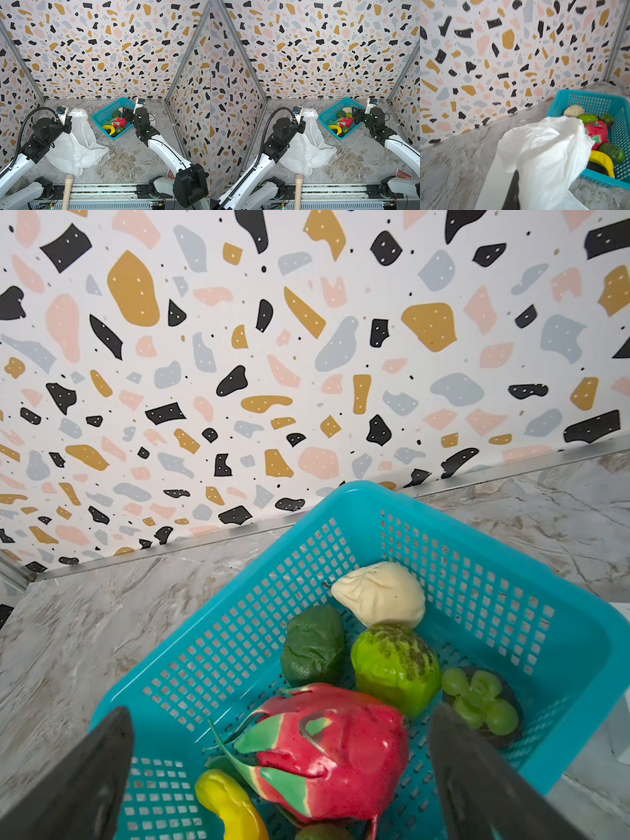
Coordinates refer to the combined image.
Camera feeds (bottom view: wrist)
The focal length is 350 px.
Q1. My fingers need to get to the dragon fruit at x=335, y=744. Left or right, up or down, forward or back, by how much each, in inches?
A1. 1.5 inches to the right, 5.4 inches down and 3.2 inches forward

